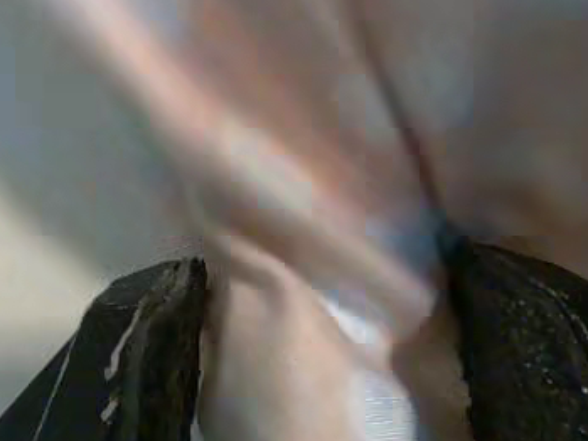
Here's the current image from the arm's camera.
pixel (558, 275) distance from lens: 8.6 centimetres
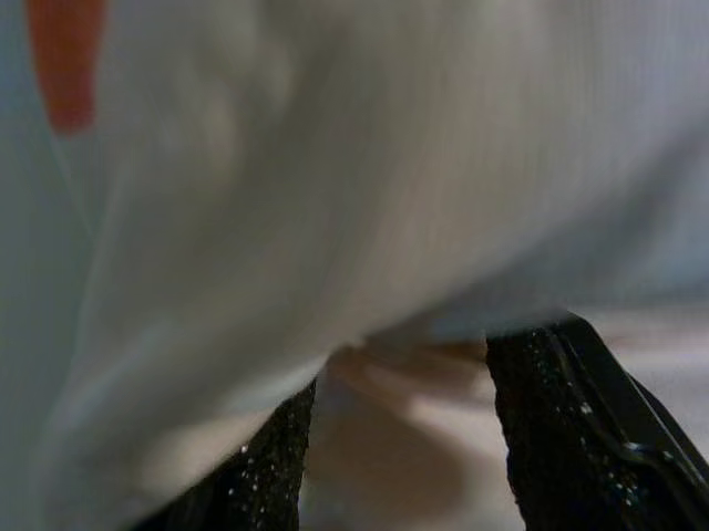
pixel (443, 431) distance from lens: 10.4 centimetres
